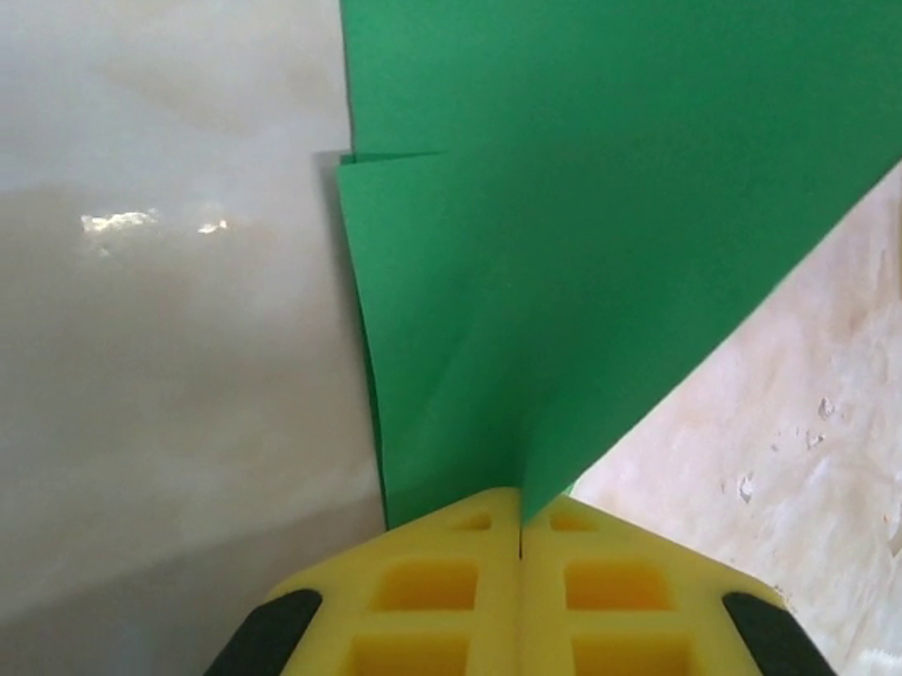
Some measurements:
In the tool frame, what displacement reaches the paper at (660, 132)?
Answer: 2.0 cm to the right, 5.1 cm up, 2.4 cm forward.
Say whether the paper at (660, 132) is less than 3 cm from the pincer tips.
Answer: No.
